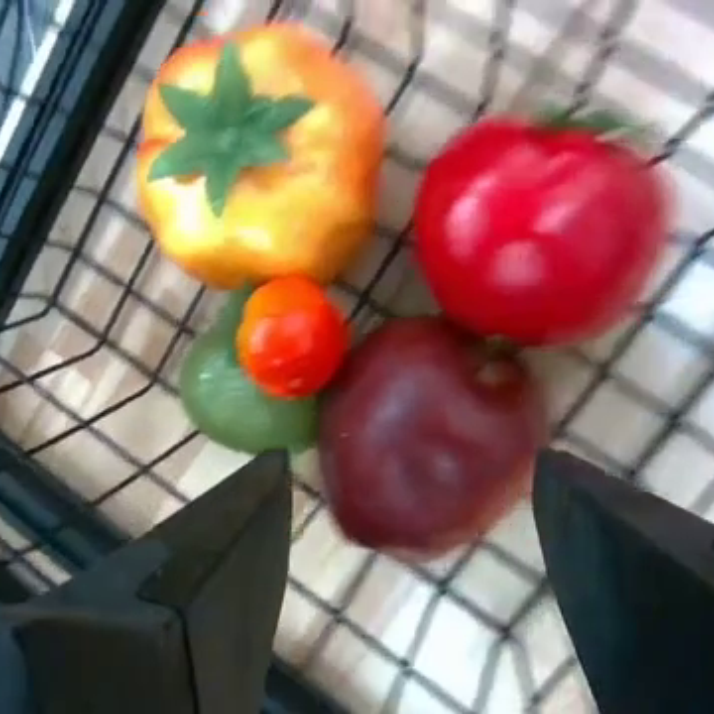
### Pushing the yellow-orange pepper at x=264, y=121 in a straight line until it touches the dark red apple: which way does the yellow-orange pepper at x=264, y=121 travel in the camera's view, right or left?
right

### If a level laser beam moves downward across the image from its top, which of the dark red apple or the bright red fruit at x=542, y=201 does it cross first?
the bright red fruit

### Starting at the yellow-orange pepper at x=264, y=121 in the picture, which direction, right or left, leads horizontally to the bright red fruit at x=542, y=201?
right

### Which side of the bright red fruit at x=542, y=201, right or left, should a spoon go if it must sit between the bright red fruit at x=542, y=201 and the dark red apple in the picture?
left

